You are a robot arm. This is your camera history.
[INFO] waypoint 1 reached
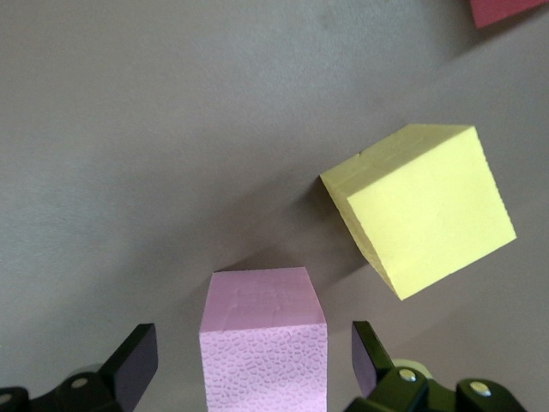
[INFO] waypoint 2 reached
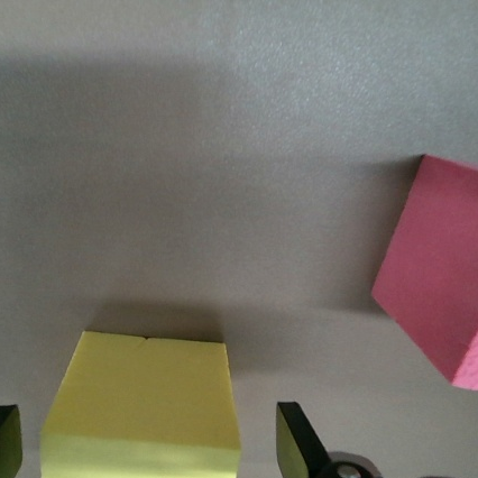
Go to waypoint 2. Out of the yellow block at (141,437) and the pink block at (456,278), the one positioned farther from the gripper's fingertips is the pink block.
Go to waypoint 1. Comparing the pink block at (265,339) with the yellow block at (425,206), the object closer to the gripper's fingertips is the pink block.
